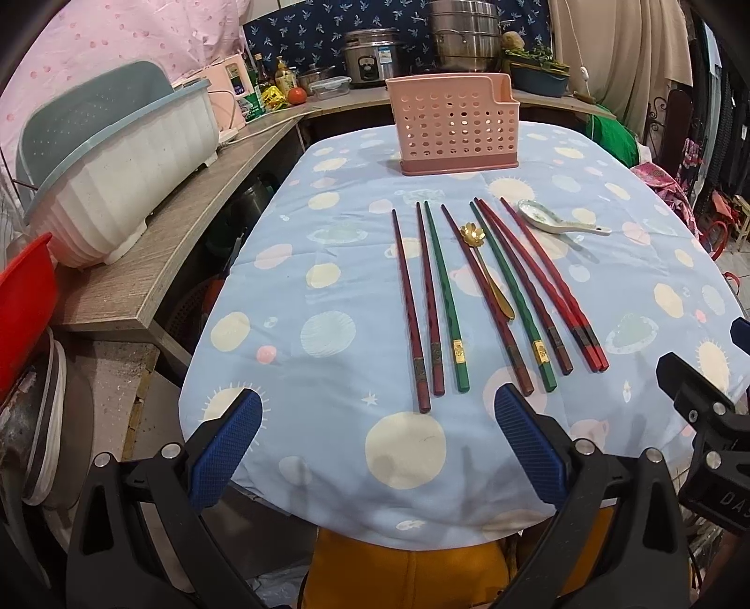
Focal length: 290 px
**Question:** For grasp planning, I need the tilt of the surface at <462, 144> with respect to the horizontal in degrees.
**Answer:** 90°

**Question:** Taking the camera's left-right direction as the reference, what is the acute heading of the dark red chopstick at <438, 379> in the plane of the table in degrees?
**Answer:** 88°

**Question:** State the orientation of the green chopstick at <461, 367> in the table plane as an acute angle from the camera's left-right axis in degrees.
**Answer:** 90°

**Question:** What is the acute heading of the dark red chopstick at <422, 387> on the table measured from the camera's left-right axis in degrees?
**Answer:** 87°

